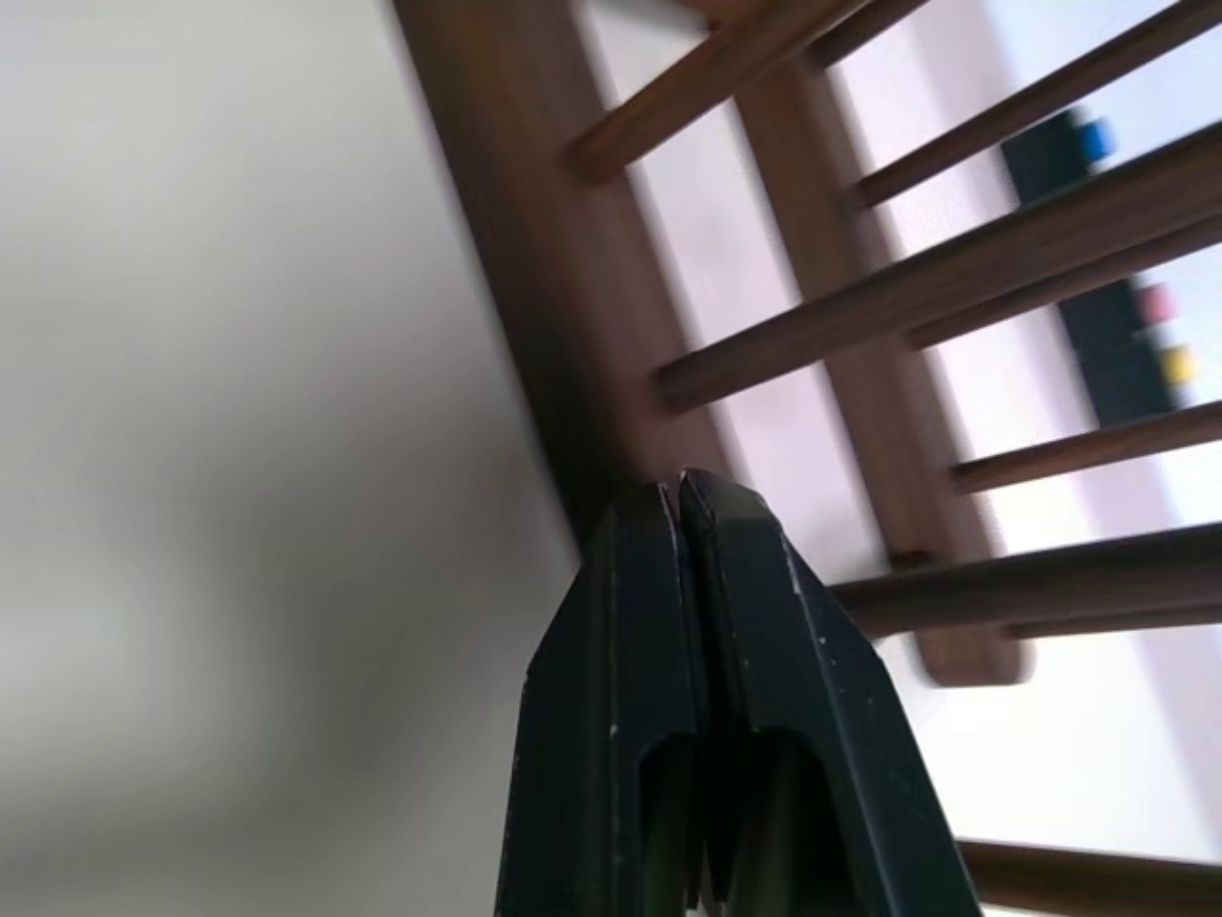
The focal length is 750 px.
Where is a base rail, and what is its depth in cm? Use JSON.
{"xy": [514, 230], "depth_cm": 11.3}
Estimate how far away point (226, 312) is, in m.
0.10
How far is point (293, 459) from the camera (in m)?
0.10
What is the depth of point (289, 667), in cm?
8.7
